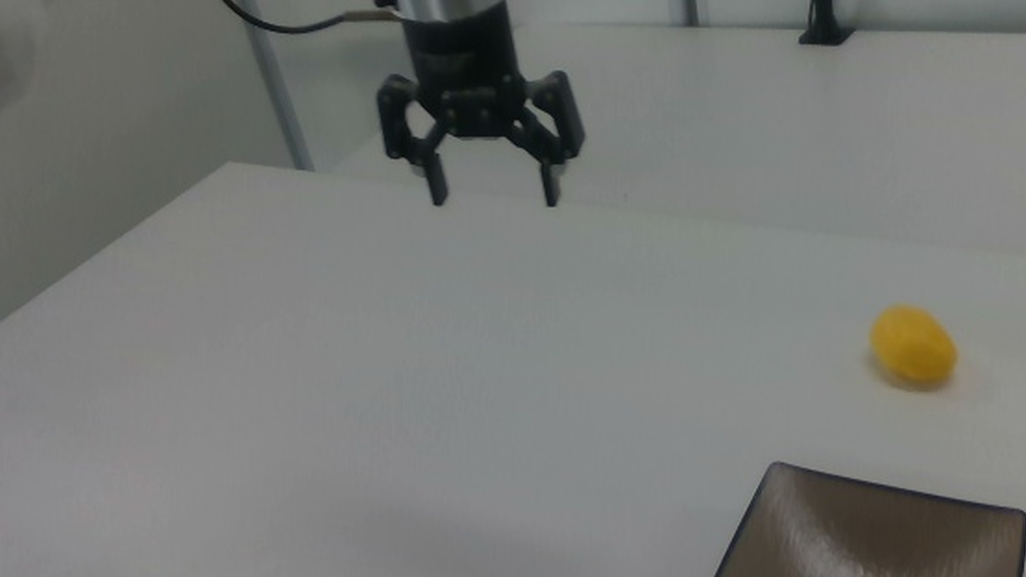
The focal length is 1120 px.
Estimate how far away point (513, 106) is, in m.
0.806
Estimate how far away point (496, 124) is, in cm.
81.2
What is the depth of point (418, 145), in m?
0.844
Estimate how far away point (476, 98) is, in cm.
80.9
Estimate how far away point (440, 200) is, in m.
0.880
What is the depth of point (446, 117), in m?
0.814
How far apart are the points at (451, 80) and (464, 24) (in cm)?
4.0
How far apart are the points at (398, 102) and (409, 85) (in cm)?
1.5
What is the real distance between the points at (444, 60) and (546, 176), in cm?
12.3
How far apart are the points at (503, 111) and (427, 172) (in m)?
0.088
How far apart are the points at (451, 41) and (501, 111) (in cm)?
7.4
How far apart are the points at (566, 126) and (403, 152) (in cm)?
13.6
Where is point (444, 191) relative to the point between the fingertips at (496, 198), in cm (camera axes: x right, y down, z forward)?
-4.2, -0.7, 1.2
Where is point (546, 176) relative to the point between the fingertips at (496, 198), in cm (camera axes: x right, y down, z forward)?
4.0, -1.4, -3.7
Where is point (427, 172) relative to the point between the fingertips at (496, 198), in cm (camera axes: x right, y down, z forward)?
-5.1, -1.9, -1.5
